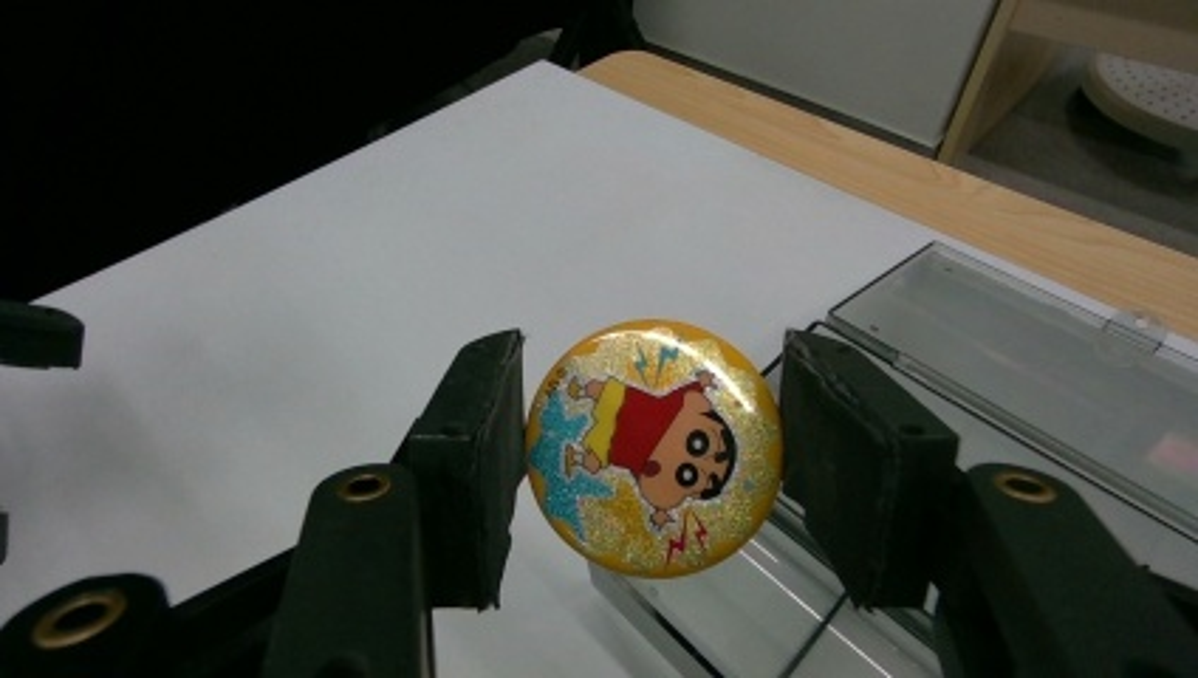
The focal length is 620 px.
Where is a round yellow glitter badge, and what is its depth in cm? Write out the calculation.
Position in the image: (654, 430)
Endpoints: (526, 447), (781, 447)
Size in the image = 781 - 526 = 255 px
True size ≈ 3.8 cm
Distance from the camera = focal length · true size / size in the image = 620 · 3.8 / 255 = 9.2 cm
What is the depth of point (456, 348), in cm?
28.9
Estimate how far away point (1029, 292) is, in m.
0.29
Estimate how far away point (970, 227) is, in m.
0.36
